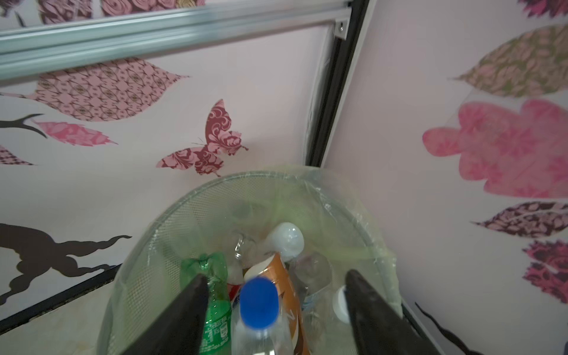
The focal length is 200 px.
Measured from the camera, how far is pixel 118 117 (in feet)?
0.96

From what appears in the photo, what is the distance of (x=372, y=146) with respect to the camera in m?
0.40

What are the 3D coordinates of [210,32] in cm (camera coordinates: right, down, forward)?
(-7.8, -15.3, 23.9)

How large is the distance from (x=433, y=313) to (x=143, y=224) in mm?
643

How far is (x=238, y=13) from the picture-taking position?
0.787ft

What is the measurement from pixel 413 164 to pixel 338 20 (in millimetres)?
250

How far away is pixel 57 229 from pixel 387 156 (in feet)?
2.04

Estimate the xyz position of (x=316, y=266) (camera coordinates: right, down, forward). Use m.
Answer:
(0.063, 0.143, 0.308)

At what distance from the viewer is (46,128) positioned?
0.26m

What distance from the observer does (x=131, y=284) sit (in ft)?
0.61

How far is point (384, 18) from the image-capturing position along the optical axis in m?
0.30

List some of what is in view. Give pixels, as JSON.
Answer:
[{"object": "clear blue-capped bottle", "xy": [259, 302]}, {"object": "green bottle", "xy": [216, 319]}]

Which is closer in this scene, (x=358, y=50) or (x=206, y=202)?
(x=206, y=202)

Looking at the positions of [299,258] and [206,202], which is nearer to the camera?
[206,202]

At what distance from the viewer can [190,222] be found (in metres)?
0.26

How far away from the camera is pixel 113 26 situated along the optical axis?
19.9 cm

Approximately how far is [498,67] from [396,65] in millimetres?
118

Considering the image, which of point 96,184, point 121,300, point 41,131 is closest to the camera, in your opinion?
point 121,300
